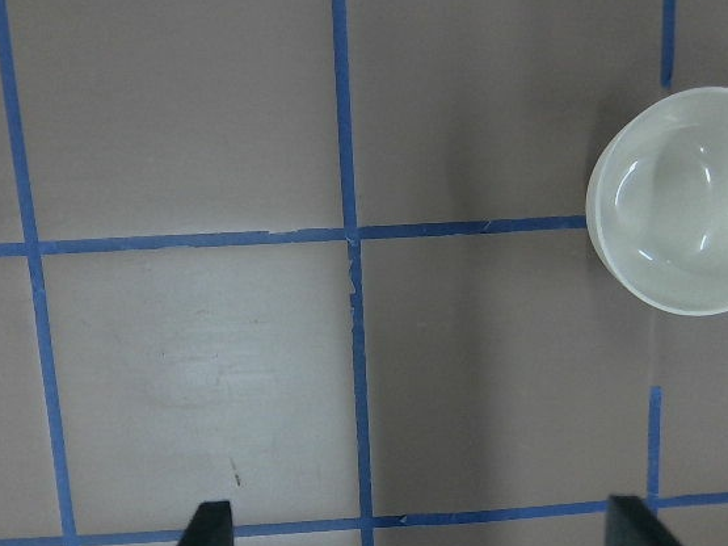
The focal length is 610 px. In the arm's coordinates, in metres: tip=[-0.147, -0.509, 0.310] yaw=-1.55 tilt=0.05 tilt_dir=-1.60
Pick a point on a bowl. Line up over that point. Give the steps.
Bowl: pixel (686, 185)
Going straight down, the gripper lands at: (365, 319)
Error right in the picture ≈ 0.250 m
Error up in the picture ≈ 0.098 m
Picture right, in the arm's axes = (cos(yaw), sin(yaw)) = (cos(-1.55), sin(-1.55)) = (0.021, -1.000)
Picture up, in the arm's axes = (-sin(yaw), cos(yaw)) = (1.000, 0.021)
Move = error right × picture right + error up × picture up = 0.250 × (0.021, -1.000) + 0.098 × (1.000, 0.021) = (0.103, -0.248) m
Target = tip + move = (-0.147, -0.509) + (0.103, -0.248) = (-0.044, -0.757) m
Distance to move = √(0.103² + (-0.248)²) = 0.269 m
Lined up before moving (within 0.02 m)? 0.269 ≥ 0.02, so no
